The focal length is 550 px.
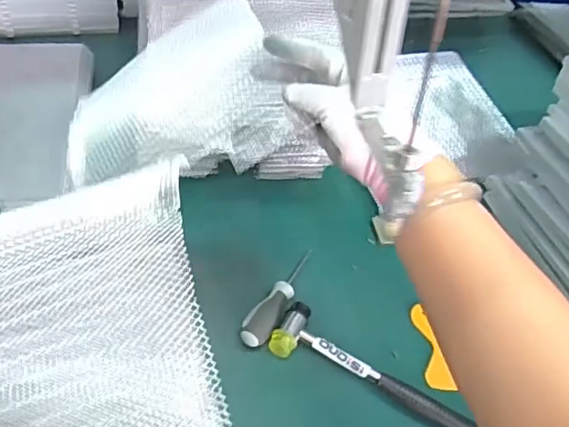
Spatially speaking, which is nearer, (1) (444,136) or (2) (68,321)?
(2) (68,321)

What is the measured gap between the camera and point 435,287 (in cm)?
42.2

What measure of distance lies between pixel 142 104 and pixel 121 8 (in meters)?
0.390

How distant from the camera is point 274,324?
0.587 meters

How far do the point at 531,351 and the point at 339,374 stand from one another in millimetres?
245

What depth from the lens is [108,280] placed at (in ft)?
1.597

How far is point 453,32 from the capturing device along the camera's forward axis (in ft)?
3.788

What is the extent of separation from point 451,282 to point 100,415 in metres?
0.318

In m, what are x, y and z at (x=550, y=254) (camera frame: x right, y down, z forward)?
(0.278, 0.044, 0.636)

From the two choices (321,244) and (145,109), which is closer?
(145,109)

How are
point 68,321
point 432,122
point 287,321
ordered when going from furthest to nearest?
point 432,122, point 287,321, point 68,321

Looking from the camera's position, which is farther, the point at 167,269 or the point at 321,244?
the point at 321,244

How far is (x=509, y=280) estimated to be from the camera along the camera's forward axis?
1.302 ft

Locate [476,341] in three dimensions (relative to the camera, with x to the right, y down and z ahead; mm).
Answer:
(128, 87, 401)

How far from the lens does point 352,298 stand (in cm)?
65.6

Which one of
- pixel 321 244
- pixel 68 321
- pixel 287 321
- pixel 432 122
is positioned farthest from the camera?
pixel 432 122

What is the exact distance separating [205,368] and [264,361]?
0.094 meters

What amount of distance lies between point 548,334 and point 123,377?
1.108 ft

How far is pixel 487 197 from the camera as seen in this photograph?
2.446 feet

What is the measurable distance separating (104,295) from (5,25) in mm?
599

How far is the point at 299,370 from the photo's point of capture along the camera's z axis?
0.584 metres

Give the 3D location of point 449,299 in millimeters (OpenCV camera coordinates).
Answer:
(115, 61, 415)

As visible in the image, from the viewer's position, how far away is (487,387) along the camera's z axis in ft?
1.295
